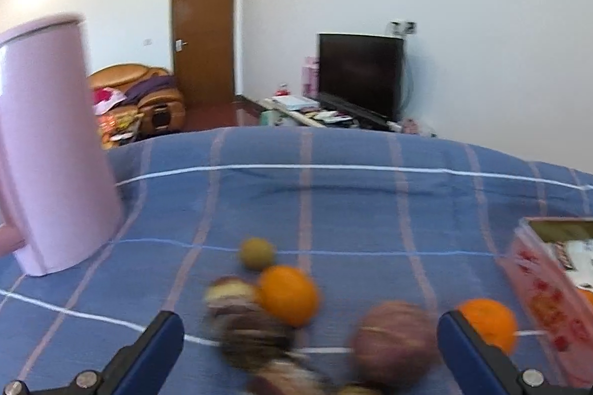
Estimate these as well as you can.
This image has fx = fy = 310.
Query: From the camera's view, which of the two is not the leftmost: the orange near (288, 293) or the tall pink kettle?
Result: The orange.
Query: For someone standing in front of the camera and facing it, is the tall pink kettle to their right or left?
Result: Right.
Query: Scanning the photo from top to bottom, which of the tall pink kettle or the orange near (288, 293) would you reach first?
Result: The tall pink kettle.
